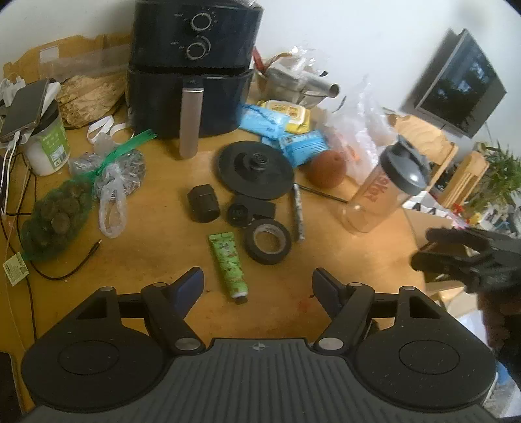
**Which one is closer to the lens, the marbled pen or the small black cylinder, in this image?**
the small black cylinder

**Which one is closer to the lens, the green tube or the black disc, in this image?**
the green tube

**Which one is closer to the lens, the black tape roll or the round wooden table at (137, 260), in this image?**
the round wooden table

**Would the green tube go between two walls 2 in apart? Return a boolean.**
true

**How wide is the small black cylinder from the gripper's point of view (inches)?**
~1.8 in

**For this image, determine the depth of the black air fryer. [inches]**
~14.1 in

